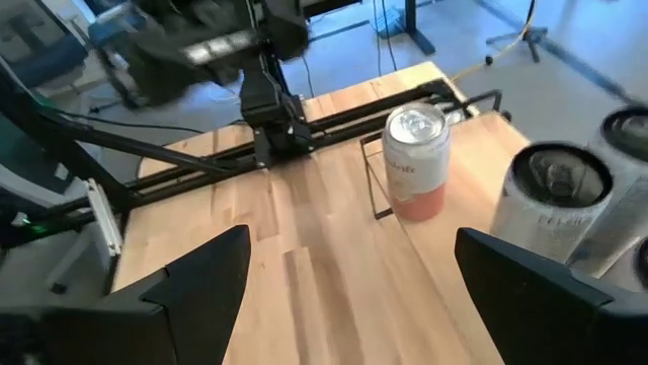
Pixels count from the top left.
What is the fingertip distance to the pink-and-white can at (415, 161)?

Approximately 20.8 cm

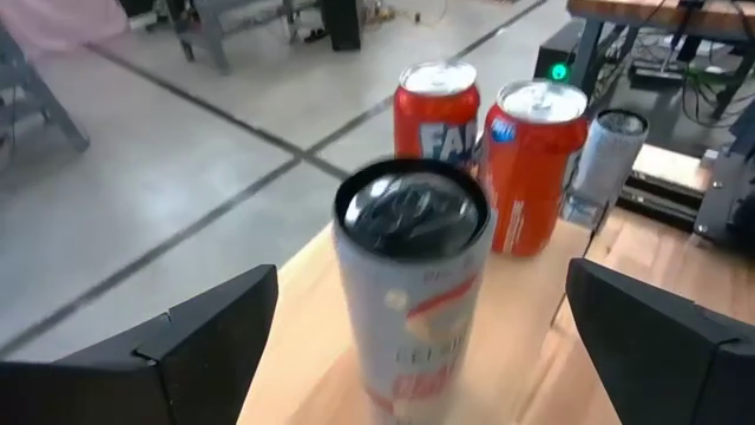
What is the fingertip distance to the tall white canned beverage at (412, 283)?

Approximately 1.1 cm

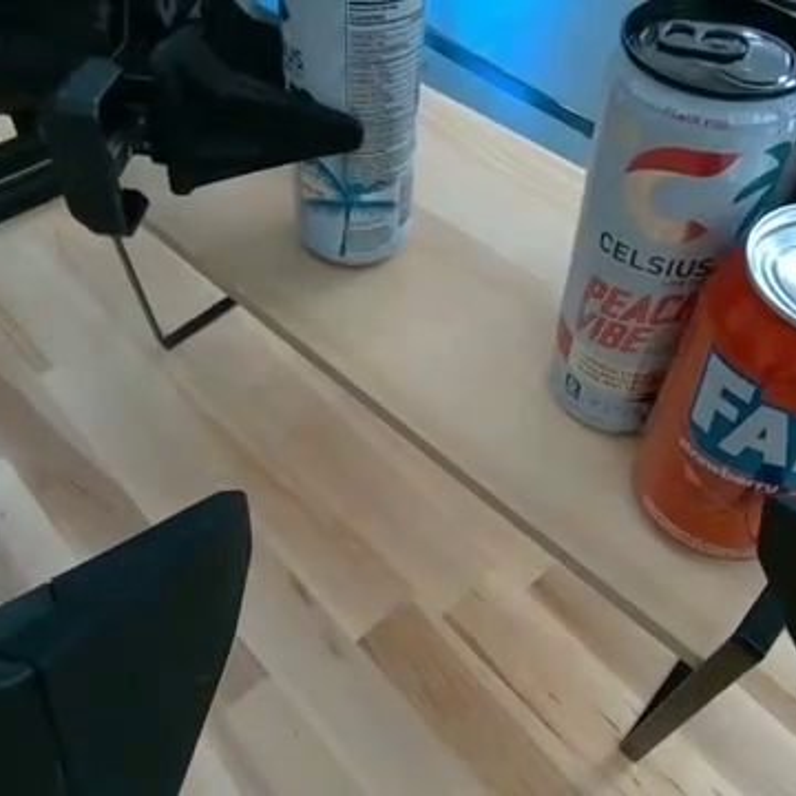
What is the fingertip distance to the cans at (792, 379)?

Approximately 10.9 cm

